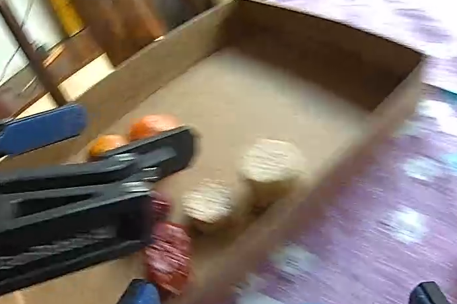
For the wrinkled red date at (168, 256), the stationary target, which direction must the box at (253, 68) be moved horizontally in the image?
(1) right
(2) left
Answer: 2
Is the wrinkled red date narrow enough to grasp if the fingers open to 0.05 m?
(1) Yes
(2) No
Answer: 1
What depth direction, closer to the camera or farther from it, takes the box at (253, 68) to the wrinkled red date?
(1) closer
(2) farther
Answer: 1
is the wrinkled red date down or up from the box at (253, 68) in the photo? choose one
(1) up
(2) down
Answer: 2
